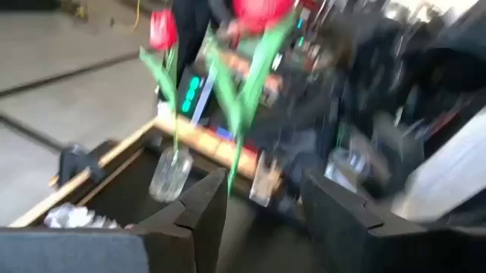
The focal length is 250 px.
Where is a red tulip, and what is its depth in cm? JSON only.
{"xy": [162, 21], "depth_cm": 33.9}
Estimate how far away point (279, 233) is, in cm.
55.6
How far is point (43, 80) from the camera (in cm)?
195.7
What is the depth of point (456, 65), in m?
0.19
